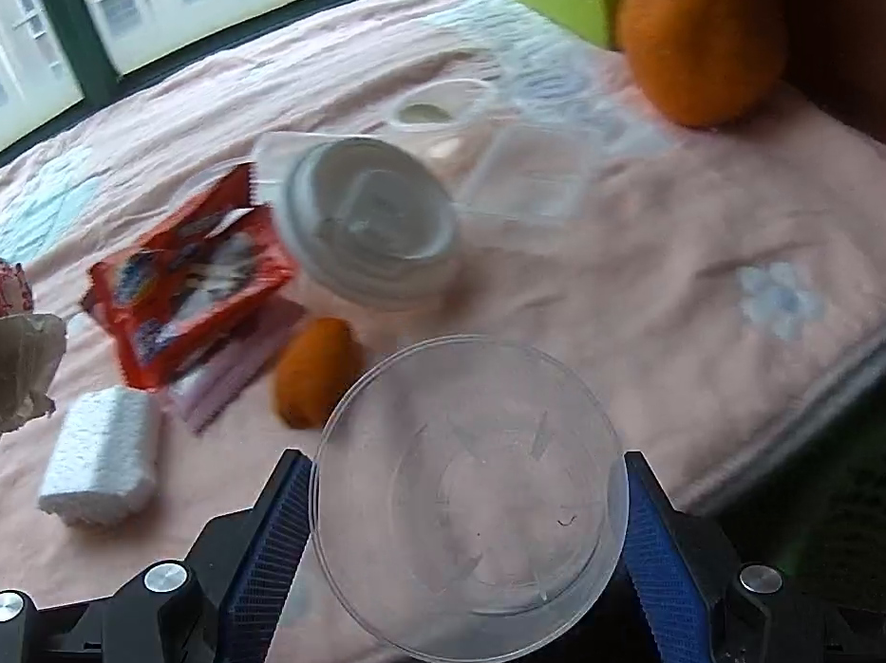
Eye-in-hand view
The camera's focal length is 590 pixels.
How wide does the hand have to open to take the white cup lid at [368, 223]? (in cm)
8.7 cm

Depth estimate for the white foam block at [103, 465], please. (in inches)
8.2 in

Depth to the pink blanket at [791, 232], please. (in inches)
10.1 in

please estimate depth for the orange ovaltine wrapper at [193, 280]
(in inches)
10.6 in

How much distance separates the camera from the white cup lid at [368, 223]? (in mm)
244 mm

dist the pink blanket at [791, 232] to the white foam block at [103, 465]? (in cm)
33.5 cm

